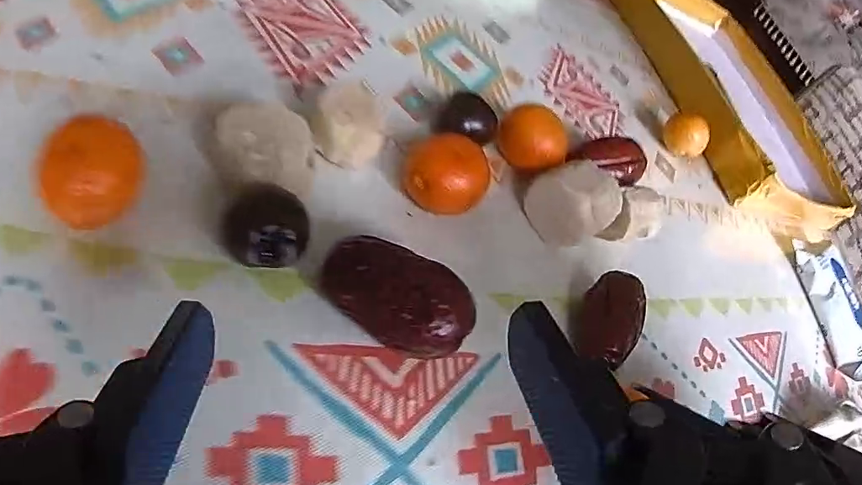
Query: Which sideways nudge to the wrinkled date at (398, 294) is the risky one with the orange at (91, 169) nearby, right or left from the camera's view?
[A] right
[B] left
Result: B
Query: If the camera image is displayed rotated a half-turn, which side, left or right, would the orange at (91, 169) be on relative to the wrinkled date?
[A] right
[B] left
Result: A
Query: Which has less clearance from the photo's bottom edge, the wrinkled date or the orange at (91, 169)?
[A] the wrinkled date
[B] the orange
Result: A
